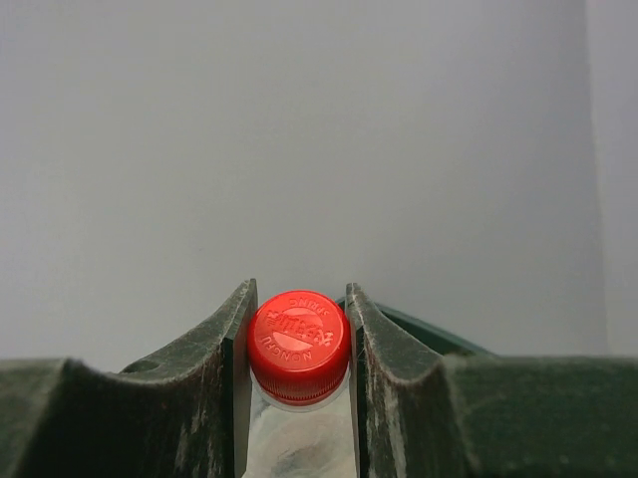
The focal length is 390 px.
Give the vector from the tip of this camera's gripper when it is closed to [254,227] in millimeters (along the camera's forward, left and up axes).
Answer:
(477, 102, 42)

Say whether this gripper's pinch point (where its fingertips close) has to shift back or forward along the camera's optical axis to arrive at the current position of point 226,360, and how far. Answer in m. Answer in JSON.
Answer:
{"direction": "back", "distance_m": 0.061}

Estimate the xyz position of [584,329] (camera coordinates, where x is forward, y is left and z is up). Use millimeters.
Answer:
(702, -477, -159)

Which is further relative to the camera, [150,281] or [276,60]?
[150,281]

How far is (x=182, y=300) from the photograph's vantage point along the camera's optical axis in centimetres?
65.8

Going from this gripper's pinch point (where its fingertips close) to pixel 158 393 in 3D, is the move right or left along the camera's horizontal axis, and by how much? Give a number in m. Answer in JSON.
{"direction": "left", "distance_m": 0.016}

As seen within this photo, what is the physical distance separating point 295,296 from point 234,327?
0.86 inches

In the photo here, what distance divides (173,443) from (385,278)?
61.7cm

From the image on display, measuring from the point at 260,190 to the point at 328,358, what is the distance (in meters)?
0.53

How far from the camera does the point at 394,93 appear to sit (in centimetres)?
58.1

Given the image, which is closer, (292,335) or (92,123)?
(292,335)

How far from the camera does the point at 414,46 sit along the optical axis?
567 mm

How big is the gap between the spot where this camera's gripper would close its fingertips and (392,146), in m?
0.50

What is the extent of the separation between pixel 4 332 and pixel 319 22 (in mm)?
736

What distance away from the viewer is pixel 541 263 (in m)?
0.65

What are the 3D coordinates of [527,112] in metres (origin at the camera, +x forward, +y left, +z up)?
(0.582, -0.309, 0.195)

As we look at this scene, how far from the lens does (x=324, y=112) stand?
58.5 cm

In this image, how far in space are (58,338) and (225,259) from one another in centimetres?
34.3

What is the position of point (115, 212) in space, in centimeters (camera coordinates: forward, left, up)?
(60.9, 32.5, 4.6)

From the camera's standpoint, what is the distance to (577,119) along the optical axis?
0.58 meters

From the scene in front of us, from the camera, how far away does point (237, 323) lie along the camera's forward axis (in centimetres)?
10.5

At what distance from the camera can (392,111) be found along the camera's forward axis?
23.13 inches

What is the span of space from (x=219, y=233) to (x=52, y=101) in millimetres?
306

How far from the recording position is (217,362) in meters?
0.08

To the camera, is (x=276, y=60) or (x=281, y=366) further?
(x=276, y=60)
